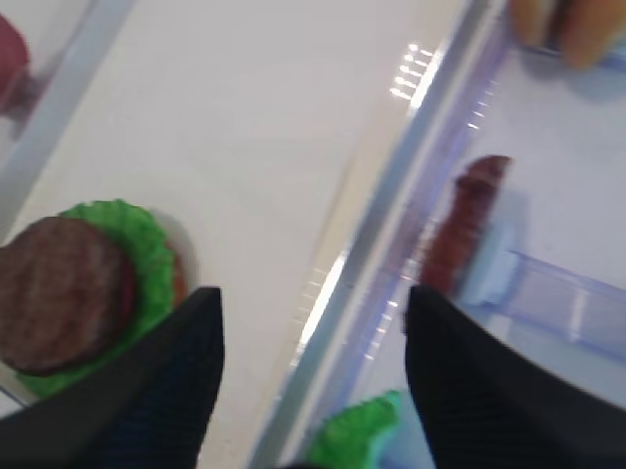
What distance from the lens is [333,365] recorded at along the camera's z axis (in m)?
0.268

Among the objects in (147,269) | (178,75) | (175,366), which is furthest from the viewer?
(178,75)

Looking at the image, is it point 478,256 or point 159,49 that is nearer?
point 478,256

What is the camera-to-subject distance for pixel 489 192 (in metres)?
0.174

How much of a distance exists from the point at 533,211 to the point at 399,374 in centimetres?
11.3

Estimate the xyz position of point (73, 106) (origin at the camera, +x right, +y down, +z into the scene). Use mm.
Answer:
(-180, -85, 358)

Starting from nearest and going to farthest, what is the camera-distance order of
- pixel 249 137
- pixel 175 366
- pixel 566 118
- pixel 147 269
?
pixel 175 366
pixel 566 118
pixel 147 269
pixel 249 137

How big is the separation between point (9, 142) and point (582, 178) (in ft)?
1.238

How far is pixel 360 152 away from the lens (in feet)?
0.945

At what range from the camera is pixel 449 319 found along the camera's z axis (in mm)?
99

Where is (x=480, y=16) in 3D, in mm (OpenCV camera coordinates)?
(97, -120, 283)

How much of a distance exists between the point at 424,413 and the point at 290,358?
177 millimetres

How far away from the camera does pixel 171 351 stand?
0.086 meters

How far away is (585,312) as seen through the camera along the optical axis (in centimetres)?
24.0

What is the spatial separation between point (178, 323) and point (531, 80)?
0.814 ft

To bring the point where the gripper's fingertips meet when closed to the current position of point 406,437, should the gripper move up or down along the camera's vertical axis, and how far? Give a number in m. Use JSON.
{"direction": "down", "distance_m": 0.088}

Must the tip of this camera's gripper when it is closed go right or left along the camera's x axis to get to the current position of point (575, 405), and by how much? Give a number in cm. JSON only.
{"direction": "right", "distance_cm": 3.7}

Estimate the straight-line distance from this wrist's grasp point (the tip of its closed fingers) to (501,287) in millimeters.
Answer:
125

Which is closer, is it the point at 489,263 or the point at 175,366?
the point at 175,366

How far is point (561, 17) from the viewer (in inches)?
8.54

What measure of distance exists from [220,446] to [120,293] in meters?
0.104

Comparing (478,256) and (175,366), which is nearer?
(175,366)

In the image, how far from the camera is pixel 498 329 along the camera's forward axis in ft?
0.816

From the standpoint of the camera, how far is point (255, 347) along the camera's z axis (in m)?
0.282

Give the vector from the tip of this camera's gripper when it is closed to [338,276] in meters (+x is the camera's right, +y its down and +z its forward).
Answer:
(0.014, 0.007, 0.152)

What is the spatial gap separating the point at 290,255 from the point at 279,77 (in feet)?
0.390

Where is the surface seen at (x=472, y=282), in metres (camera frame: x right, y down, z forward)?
(0.070, 0.028, 0.214)
